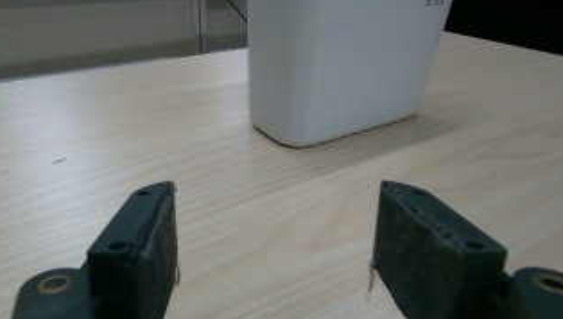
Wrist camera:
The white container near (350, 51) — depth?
259 millimetres.
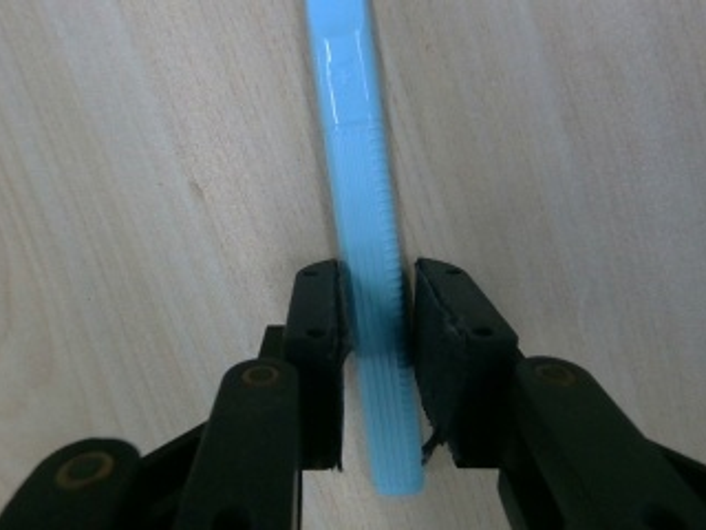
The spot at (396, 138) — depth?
106 millimetres.
